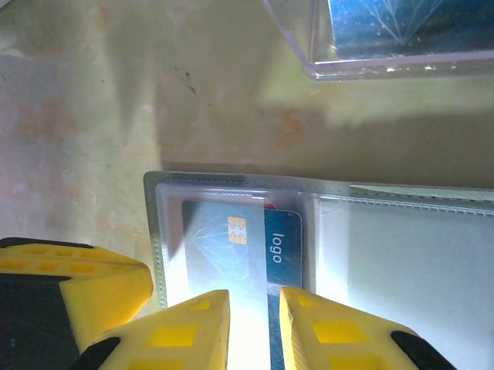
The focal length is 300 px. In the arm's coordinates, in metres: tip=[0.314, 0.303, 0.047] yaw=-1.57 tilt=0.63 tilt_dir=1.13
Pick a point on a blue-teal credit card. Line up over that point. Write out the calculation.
Blue-teal credit card: pixel (242, 248)
Where the gripper would land: (287, 274)
Gap right in the picture ≈ -0.019 m
Gap up in the picture ≈ 0.007 m
Picture right, in the arm's axes = (cos(yaw), sin(yaw)) = (cos(-1.57), sin(-1.57)) = (0.001, -1.000)
Picture up, in the arm's axes = (-sin(yaw), cos(yaw)) = (1.000, 0.001)
Move = gap right · picture right + gap up · picture up = -0.019 · (0.001, -1.000) + 0.007 · (1.000, 0.001) = (0.007, 0.019) m
New position = tip + move = (0.314, 0.303) + (0.007, 0.019) = (0.321, 0.322) m
Distance to move = √(0.007² + 0.019²) = 0.02025 m
Already lined up (within 0.02 m)? 0.02025 ≥ 0.02, so no
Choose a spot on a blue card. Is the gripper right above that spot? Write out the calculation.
Blue card: pixel (371, 28)
Where the gripper would land: (287, 274)
Gap right in the picture ≈ 0.027 m
Gap up in the picture ≈ 0.078 m
Picture right, in the arm's axes = (cos(yaw), sin(yaw)) = (cos(-1.57), sin(-1.57)) = (0.001, -1.000)
Picture up, in the arm's axes = (-sin(yaw), cos(yaw)) = (1.000, 0.001)
Move = gap right · picture right + gap up · picture up = 0.027 · (0.001, -1.000) + 0.078 · (1.000, 0.001) = (0.078, -0.027) m
New position = tip + move = (0.314, 0.303) + (0.078, -0.027) = (0.392, 0.276) m
Distance to move = √(0.078² + (-0.027)²) = 0.083 m
Lined up (within 0.02 m)? 0.083 ≥ 0.02, so no
